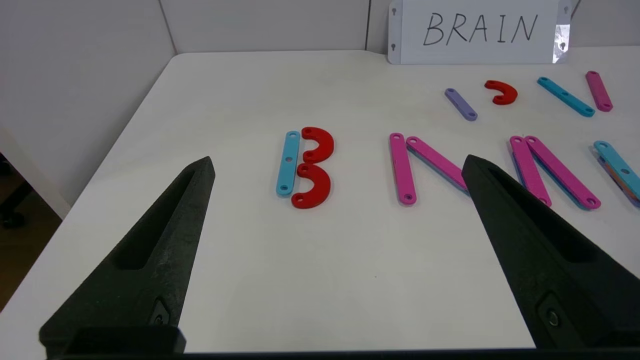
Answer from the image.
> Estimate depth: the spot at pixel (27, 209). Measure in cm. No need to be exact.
About 130 cm from the camera.
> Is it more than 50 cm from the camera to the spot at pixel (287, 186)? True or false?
false
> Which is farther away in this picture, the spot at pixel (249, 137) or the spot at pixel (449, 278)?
The spot at pixel (249, 137) is more distant.
